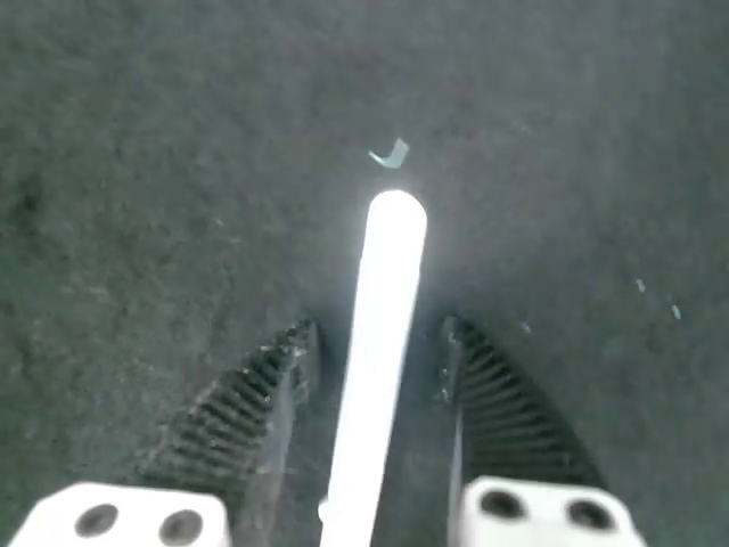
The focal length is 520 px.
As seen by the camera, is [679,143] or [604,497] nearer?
[604,497]

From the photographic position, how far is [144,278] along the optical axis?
11.8 cm

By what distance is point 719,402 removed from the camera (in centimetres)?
13.5

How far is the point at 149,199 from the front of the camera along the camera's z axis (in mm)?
112

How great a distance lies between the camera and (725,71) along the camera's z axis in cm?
10.7

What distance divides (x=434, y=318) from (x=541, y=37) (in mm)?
64

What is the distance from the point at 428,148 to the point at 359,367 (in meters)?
0.052

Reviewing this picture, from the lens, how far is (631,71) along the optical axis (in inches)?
4.20

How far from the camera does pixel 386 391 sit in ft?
0.395

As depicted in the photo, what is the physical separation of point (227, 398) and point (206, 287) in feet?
0.098

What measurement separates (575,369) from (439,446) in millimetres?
40

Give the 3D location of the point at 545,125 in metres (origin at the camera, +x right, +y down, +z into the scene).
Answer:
(0.039, -0.030, 0.110)

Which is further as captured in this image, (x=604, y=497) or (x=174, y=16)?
(x=174, y=16)

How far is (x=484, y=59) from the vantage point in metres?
0.105

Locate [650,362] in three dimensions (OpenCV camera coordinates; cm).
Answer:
(7.3, 2.4, 13.0)

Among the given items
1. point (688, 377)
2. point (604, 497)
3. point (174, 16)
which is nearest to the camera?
point (604, 497)

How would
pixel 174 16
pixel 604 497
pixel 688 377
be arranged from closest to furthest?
pixel 604 497 → pixel 174 16 → pixel 688 377

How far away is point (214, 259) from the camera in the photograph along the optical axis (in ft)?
0.384

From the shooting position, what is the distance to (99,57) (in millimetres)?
102

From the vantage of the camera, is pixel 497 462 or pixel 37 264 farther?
pixel 37 264

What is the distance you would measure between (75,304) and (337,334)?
0.060m

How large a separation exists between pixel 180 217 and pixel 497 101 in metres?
0.072

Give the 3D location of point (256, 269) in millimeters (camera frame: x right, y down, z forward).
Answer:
(-23, 1, 118)
